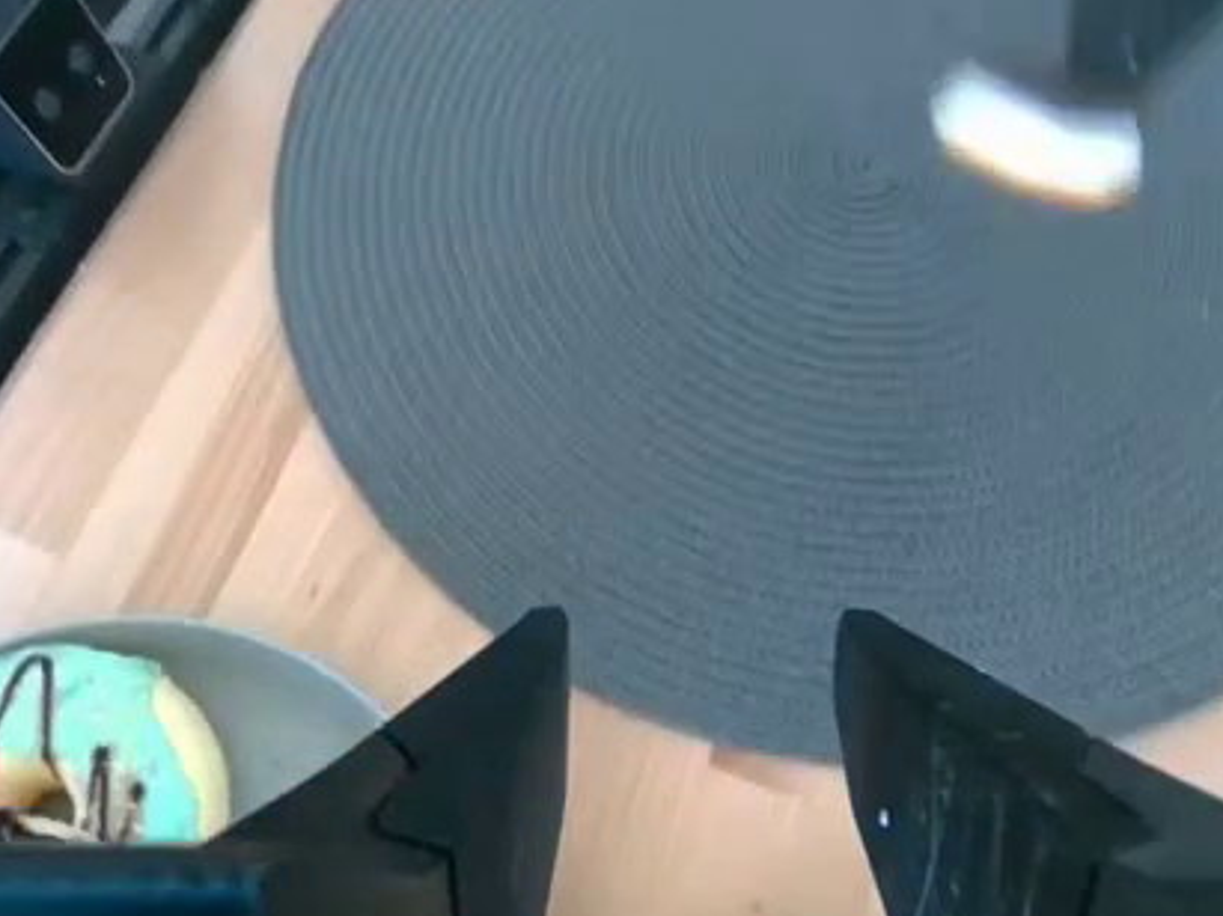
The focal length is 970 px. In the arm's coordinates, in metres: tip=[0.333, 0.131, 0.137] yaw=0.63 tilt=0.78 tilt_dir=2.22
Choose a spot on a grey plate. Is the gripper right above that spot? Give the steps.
Grey plate: pixel (293, 715)
Spot straight below the gripper: (667, 829)
Gap right in the image: about -0.094 m
Gap up in the image: about 0.027 m
Image right, in the arm's axes = (cos(yaw), sin(yaw)) = (cos(0.63), sin(0.63)) = (0.808, 0.589)
Image up, in the arm's axes = (-sin(yaw), cos(yaw)) = (-0.589, 0.808)
Move = gap right * image right + gap up * image up = -0.094 * (0.808, 0.589) + 0.027 * (-0.589, 0.808) = (-0.092, -0.034) m
Goal = tip + move = (0.333, 0.131) + (-0.092, -0.034) = (0.241, 0.097) m
Length of the move = sqrt((-0.092)^2 + (-0.034)^2) = 0.098 m
Lined up (within 0.02 m)? 0.098 >= 0.02, so no
